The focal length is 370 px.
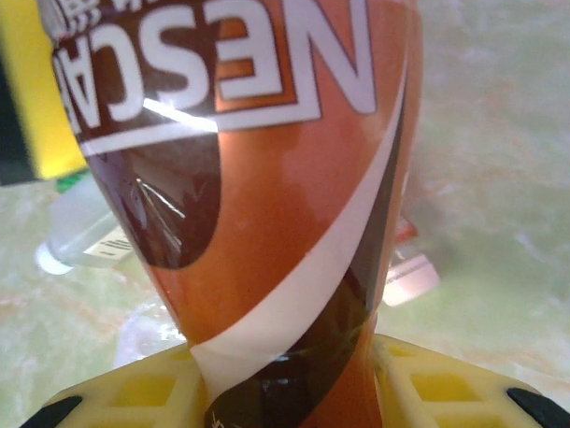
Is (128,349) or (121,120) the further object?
(128,349)

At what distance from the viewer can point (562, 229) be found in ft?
0.632

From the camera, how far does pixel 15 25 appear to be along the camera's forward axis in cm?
11.0

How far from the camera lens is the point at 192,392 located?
6.5 centimetres

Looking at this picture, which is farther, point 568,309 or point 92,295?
point 92,295

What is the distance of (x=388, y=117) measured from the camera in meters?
0.052

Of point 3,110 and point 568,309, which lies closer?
point 3,110

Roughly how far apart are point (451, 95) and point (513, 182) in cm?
6.9

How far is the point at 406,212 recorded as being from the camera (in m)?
0.228

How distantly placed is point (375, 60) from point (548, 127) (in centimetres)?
21.3

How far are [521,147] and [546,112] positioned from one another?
25 mm

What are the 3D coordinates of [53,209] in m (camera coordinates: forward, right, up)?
(0.277, -0.177, 0.003)

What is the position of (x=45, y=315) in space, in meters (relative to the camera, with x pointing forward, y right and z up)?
(0.332, -0.220, -0.093)

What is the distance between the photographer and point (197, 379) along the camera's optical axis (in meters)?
0.069

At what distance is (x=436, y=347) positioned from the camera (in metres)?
0.202

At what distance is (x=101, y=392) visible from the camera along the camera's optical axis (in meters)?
0.065
